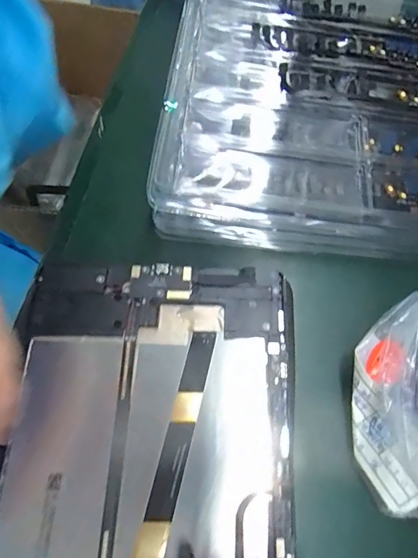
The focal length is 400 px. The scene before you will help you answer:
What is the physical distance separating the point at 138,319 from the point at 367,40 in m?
0.279

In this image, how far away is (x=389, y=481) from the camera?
21.1 cm

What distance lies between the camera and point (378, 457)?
21.6 centimetres

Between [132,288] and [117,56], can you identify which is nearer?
[132,288]

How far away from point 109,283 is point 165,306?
37 mm

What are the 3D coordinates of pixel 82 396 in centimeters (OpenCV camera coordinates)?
(-10.3, 9.7, 34.7)

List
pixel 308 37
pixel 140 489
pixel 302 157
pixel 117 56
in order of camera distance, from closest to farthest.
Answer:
1. pixel 140 489
2. pixel 302 157
3. pixel 308 37
4. pixel 117 56

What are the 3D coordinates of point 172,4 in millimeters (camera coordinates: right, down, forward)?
(-36, -277, 404)

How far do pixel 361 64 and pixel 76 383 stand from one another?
34.0cm

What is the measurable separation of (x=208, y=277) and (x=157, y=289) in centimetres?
3.1

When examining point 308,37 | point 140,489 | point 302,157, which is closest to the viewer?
point 140,489

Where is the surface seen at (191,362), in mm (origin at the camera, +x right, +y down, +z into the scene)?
(-9, 47, 234)

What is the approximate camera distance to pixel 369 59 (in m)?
0.300

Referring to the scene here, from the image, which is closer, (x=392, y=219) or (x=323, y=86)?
(x=392, y=219)

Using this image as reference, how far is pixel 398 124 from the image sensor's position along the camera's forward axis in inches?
10.98

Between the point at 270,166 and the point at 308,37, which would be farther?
the point at 308,37

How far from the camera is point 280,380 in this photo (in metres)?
0.226

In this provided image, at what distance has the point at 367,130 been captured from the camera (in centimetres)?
27.8

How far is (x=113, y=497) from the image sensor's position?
8.26 inches

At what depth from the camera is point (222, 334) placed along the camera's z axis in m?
0.236

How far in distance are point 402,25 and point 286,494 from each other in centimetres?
36.4

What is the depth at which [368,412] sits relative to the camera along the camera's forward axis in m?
0.221

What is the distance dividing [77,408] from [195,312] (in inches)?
6.51
